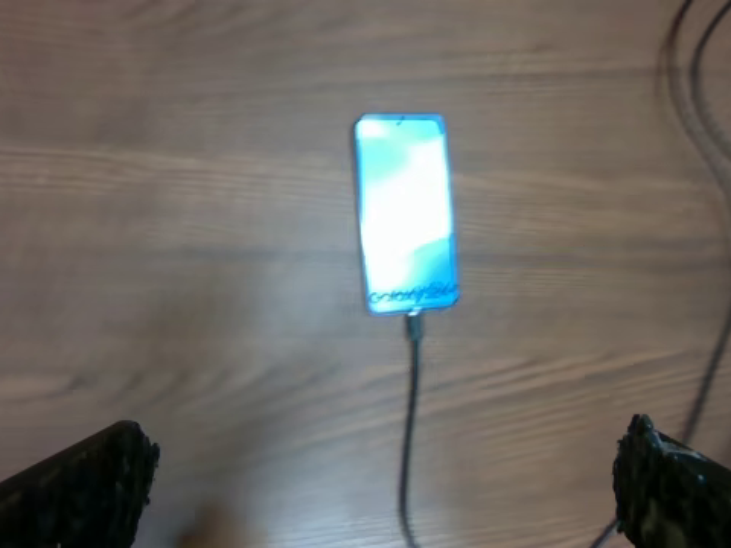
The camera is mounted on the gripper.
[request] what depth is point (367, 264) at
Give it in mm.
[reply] 392
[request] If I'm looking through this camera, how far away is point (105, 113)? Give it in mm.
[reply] 366
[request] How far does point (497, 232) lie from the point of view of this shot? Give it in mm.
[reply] 423
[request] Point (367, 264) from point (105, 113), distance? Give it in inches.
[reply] 8.7
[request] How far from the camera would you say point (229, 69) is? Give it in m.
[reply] 0.384
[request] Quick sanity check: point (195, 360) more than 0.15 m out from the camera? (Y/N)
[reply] Y.
